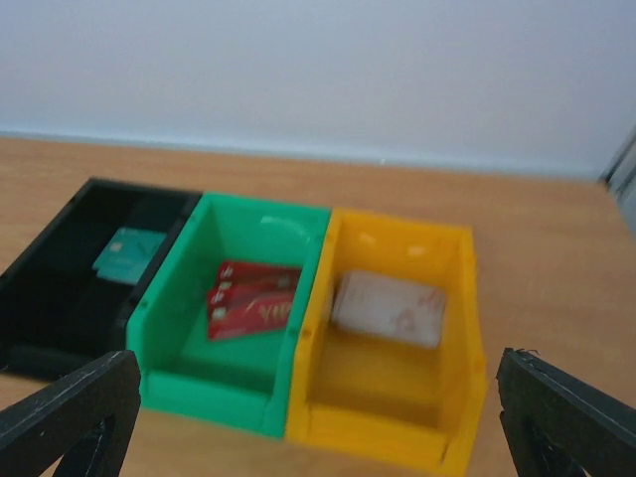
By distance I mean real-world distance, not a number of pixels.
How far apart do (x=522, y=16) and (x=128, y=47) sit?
0.443 metres

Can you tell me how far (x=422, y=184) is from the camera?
49.2cm

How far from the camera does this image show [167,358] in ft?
1.015

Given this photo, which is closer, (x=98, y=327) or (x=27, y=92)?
(x=98, y=327)

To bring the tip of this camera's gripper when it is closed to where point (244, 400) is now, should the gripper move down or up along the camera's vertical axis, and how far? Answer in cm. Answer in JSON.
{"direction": "down", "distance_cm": 8.2}

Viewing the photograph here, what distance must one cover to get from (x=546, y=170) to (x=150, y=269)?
1.622ft

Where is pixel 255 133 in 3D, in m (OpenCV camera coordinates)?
(-0.082, -0.140, 0.537)

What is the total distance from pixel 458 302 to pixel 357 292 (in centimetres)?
8.8

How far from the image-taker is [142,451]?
0.289m

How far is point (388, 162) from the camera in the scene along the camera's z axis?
21.15 inches

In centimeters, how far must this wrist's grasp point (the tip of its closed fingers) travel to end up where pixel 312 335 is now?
16.9

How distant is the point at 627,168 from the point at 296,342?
1.574 feet

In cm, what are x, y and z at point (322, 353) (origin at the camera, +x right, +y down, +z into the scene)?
(0.6, 10.1, 33.5)

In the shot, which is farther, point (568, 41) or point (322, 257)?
point (568, 41)

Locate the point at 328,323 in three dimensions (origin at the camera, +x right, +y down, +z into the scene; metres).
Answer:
(0.012, 0.077, 0.345)

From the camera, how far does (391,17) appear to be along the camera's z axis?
0.405m

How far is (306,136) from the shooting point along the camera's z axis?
0.530 metres

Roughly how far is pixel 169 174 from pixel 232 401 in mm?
337

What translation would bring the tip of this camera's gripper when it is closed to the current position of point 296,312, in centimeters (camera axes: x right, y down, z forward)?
(-1.4, 2.0, 18.0)

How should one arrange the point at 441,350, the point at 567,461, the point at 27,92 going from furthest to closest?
1. the point at 27,92
2. the point at 441,350
3. the point at 567,461

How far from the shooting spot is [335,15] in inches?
16.21

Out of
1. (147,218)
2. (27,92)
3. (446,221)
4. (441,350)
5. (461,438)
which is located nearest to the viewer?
(461,438)

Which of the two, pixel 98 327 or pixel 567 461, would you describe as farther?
pixel 98 327

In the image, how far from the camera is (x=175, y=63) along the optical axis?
0.478 meters

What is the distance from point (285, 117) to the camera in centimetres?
51.4

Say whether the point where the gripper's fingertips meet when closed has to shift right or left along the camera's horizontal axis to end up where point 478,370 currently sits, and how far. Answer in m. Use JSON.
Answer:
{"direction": "right", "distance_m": 0.104}

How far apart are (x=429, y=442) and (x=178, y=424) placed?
0.616ft
